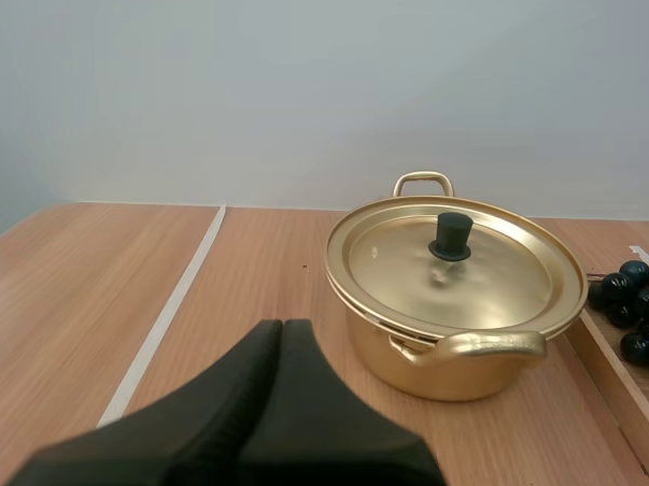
Question: Please tell me the depth of the spot at [638, 462] as seen from the camera. (Unit: centimetres)
Answer: 23.3 centimeters

Question: Point to a wooden tray, then give the depth in centimetres.
Answer: [628, 394], 24.6 centimeters

Question: Locate a gold pot and estimate the distance from the camera (centimetres).
Answer: [457, 351], 19.3 centimeters

